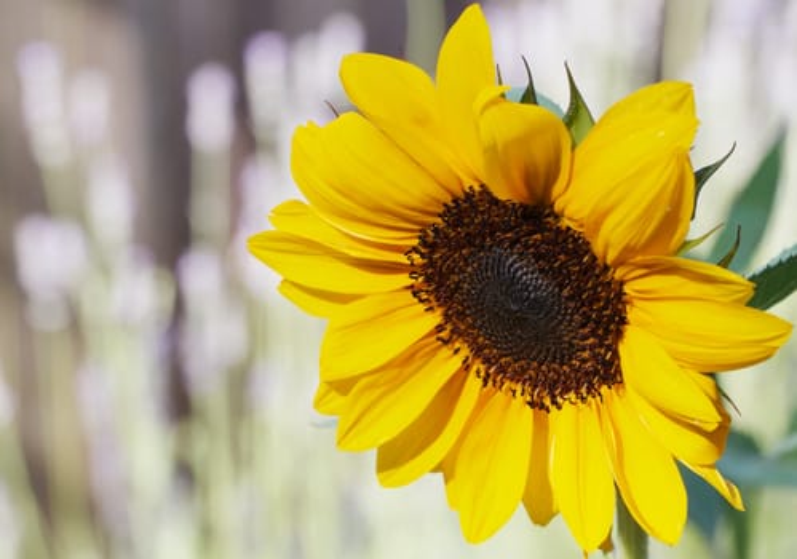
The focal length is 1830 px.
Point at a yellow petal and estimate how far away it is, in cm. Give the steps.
Pixel: (633, 186)
Endpoints: (606, 261), (660, 114)
Size in the image = sqrt((660 - 606)**2 + (261 - 114)**2) = 157 px
Physical size ~ 4.0 cm
Depth = focal length * physical size / size in the image = 1830 * 4.0 / 157 = 46.6 cm
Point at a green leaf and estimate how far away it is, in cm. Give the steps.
Pixel: (753, 206)
Endpoints: (732, 267), (783, 131)
Size in the image = sqrt((783 - 732)**2 + (267 - 131)**2) = 145 px
Physical size ~ 4.4 cm
Depth = focal length * physical size / size in the image = 1830 * 4.4 / 145 = 55.5 cm
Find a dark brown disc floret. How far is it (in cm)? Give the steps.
Pixel: (521, 299)
Endpoints: (440, 218), (612, 385)
Size in the image = sqrt((612 - 440)**2 + (385 - 218)**2) = 240 px
Physical size ~ 7.1 cm
Depth = focal length * physical size / size in the image = 1830 * 7.1 / 240 = 54.1 cm
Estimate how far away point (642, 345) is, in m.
0.497
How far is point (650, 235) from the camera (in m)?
0.474
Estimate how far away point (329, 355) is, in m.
0.513
